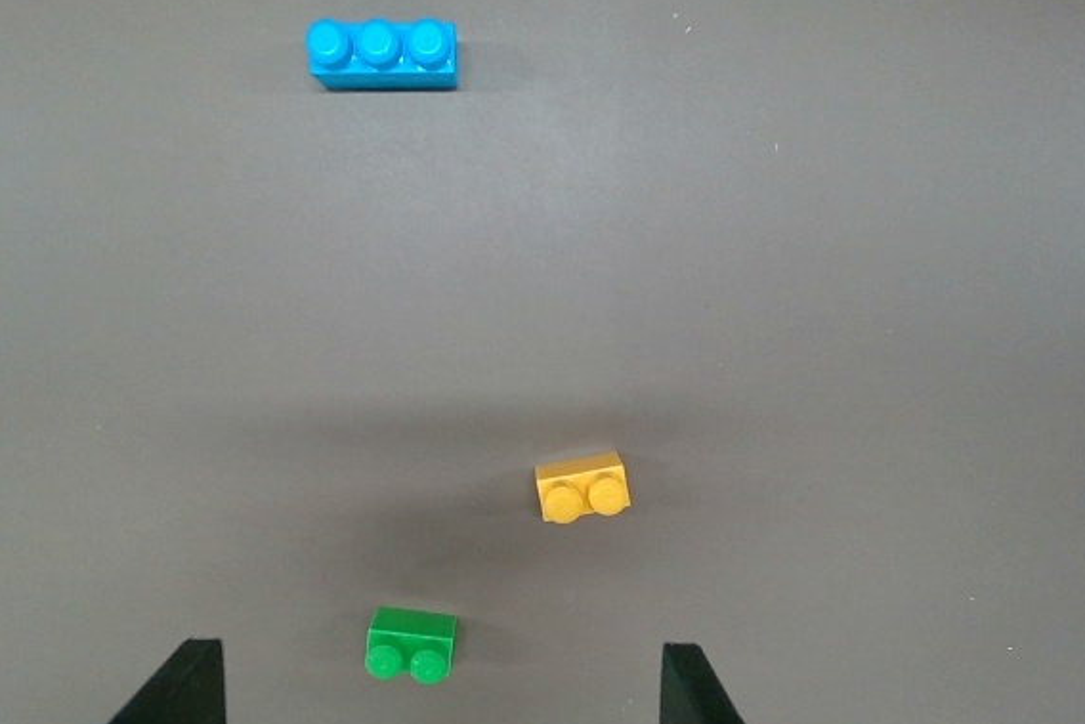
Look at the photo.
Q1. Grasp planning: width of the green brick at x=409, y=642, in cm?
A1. I'd put it at 6.4cm.

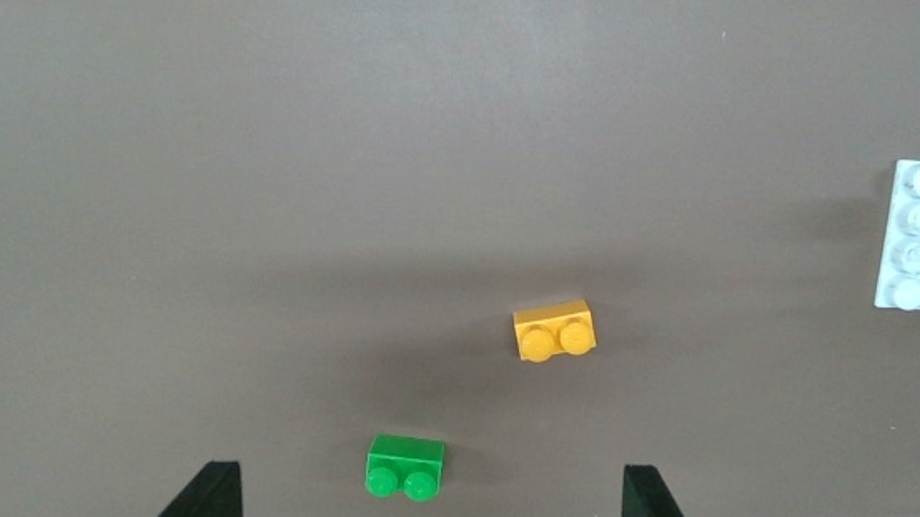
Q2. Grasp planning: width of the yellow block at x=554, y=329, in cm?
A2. I'd put it at 4.1cm.

